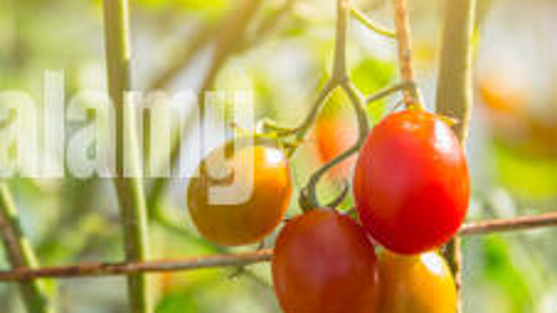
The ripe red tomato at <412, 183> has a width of 2.7 cm.
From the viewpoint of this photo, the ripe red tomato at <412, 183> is 39.6 cm away.
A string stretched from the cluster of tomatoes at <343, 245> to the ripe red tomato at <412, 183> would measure 2.8 cm.
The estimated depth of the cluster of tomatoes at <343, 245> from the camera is 41.5 cm.
